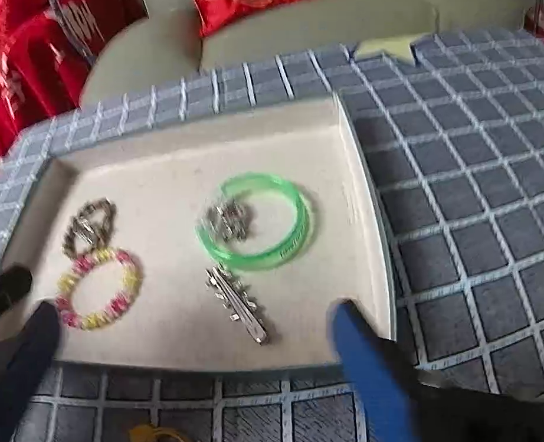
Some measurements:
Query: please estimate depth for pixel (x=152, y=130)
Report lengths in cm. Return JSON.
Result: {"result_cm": 30.7}
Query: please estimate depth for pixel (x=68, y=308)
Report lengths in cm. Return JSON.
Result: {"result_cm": 23.4}
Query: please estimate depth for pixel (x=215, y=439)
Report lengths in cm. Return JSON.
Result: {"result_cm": 17.4}
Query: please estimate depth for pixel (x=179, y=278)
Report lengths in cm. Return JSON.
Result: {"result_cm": 23.9}
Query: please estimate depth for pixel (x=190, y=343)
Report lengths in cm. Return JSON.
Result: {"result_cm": 21.0}
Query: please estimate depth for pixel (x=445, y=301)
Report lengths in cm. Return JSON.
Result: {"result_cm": 19.9}
